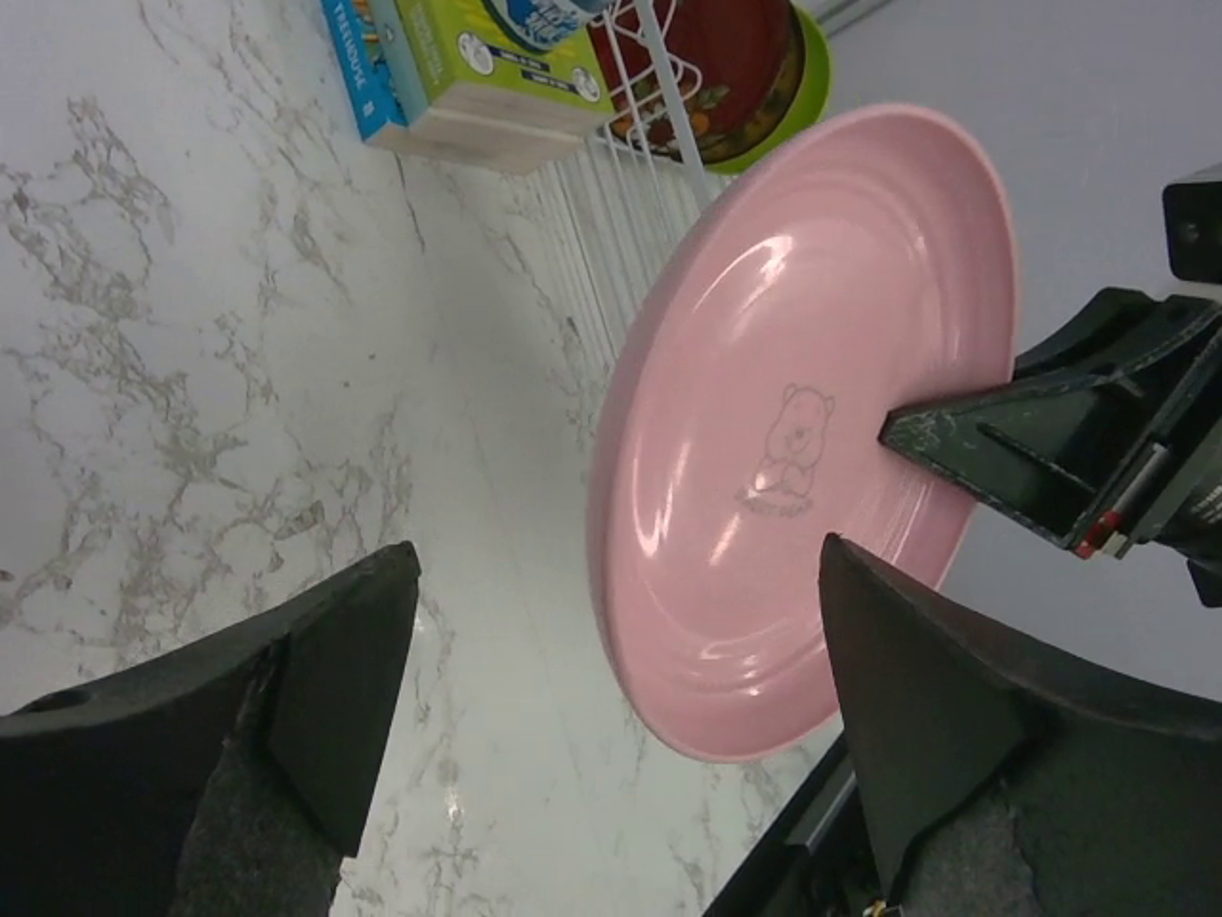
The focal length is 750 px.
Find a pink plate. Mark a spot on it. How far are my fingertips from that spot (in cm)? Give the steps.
Where the fingertips would meet: pixel (613, 555), depth ≈ 14.9 cm
Pink plate: pixel (842, 291), depth ≈ 22.9 cm
Ahead = object depth - fingertip depth = 22.9 - 14.9 = 8.0 cm
Right of the fingertips ≈ 7.0 cm
Down from the fingertips ≈ -7.1 cm
Straight-line distance = √(ahead² + right² + down²) = √(8.0² + 7.0² + (-7.1)²) = 12.8 cm
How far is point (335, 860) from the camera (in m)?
0.107
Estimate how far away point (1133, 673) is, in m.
0.765
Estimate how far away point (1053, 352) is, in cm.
29.2
